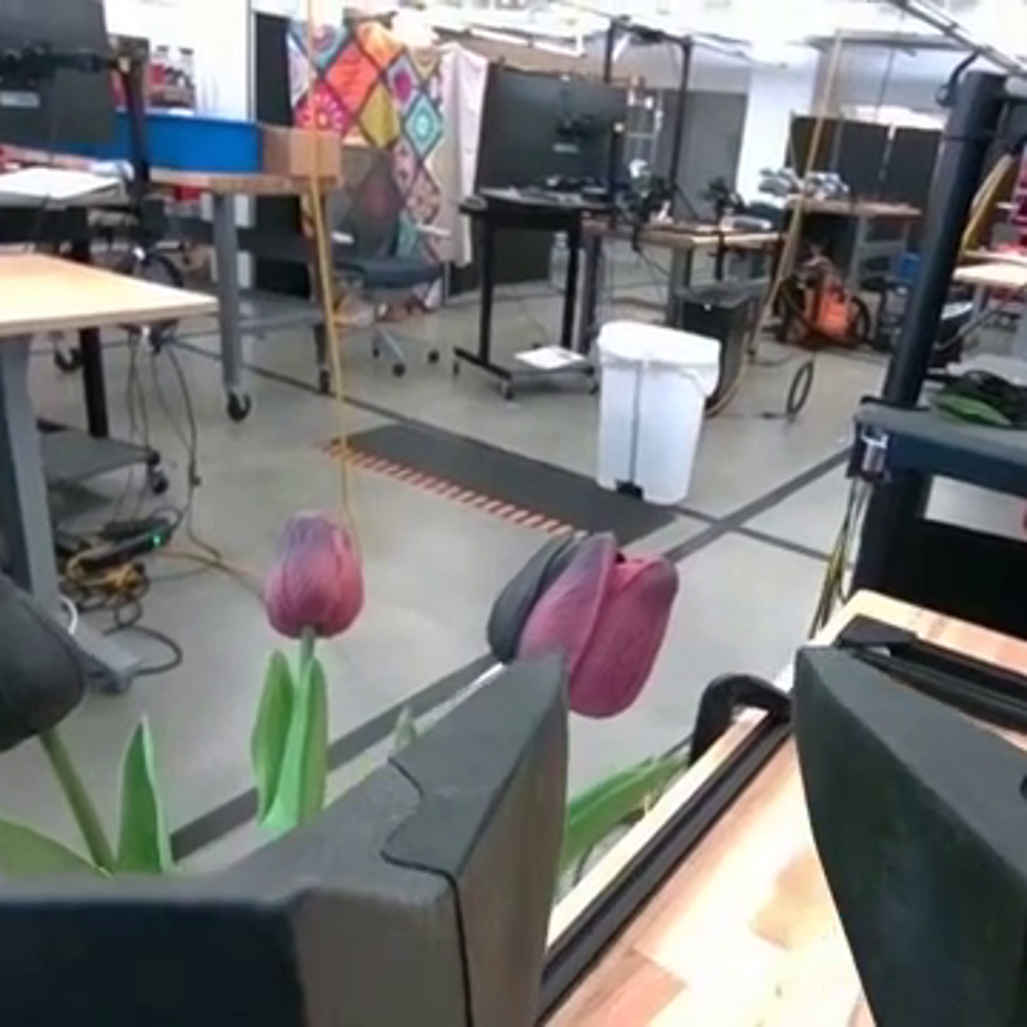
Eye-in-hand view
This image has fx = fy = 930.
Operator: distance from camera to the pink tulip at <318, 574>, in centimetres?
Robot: The camera is separated from the pink tulip at <318, 574> by 31.1 centimetres.
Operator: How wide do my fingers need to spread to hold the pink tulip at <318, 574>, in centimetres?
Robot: For the pink tulip at <318, 574>, the width is 3.0 centimetres.
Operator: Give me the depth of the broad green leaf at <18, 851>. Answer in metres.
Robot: Relative to the camera, the broad green leaf at <18, 851> sits at a depth of 0.209 metres.
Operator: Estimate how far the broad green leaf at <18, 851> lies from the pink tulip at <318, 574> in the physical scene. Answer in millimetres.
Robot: The pink tulip at <318, 574> and the broad green leaf at <18, 851> sit about 123 millimetres from each other.
